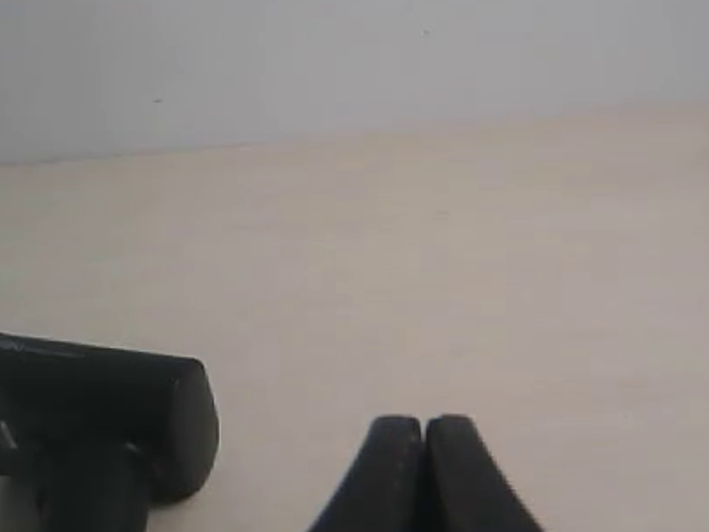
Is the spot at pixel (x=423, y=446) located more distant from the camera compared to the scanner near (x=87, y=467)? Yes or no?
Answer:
no
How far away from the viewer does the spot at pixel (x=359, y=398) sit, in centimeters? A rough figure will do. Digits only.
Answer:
43
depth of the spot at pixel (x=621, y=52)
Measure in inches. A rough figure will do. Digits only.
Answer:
26
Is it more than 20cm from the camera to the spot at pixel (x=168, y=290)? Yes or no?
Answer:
yes
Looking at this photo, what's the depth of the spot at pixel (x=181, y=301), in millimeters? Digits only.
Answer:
517
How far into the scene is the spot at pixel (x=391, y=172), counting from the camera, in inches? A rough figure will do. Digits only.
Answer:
25
